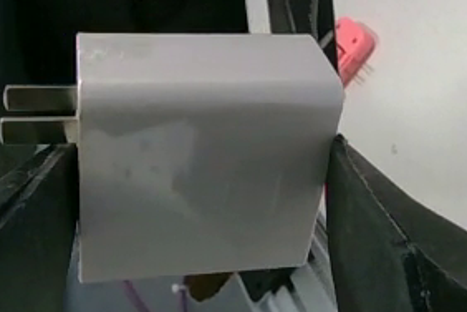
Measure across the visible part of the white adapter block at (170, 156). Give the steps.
True size ≈ 5.7 cm
Edges: (169, 277), (172, 34)
Size in the image = √((172 − 169)² + (277 − 34)²) = 243 px
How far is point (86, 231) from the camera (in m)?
0.142
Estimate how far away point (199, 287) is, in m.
0.625
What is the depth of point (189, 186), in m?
0.139
